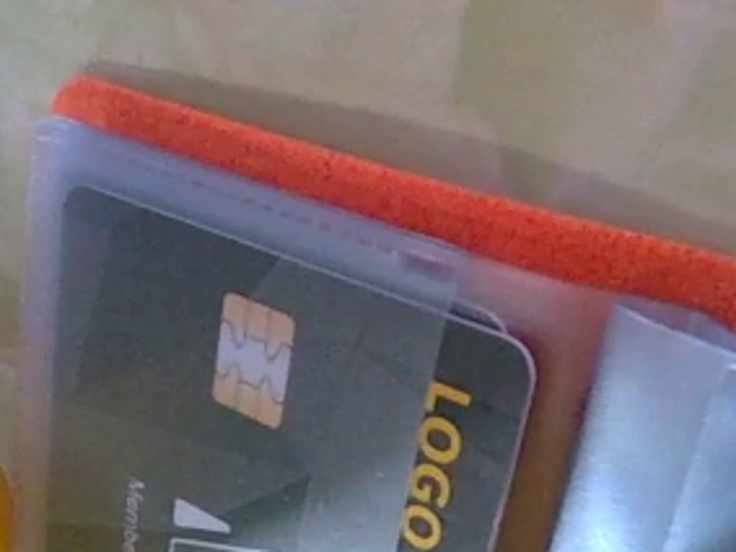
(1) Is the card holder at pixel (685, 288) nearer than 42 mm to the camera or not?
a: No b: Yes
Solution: a
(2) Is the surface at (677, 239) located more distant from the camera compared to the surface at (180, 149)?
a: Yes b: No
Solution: b
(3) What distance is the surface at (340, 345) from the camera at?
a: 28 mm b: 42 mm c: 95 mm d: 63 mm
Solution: c
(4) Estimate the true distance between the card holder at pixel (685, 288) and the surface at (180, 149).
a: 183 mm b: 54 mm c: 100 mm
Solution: b
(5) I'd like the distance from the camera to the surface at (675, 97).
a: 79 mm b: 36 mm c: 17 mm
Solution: a
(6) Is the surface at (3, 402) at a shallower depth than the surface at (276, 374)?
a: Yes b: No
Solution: b
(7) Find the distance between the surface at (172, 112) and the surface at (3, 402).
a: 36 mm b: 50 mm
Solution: b
